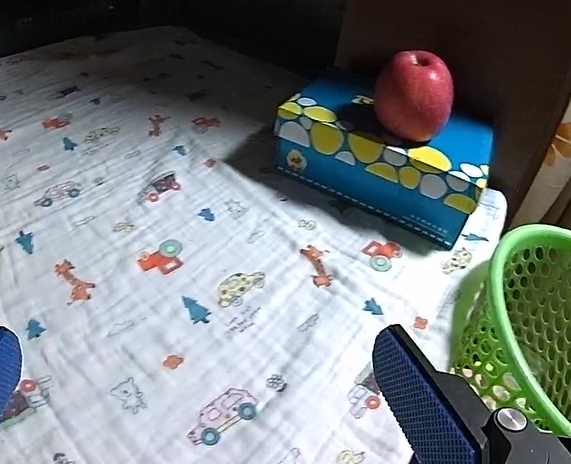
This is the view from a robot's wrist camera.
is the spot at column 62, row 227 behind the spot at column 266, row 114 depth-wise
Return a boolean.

false

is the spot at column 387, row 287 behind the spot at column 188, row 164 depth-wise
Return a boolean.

false

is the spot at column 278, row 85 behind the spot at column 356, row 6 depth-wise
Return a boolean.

true

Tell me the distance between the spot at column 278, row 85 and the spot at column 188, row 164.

approximately 0.27 metres

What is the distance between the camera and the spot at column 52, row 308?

approximately 0.31 metres

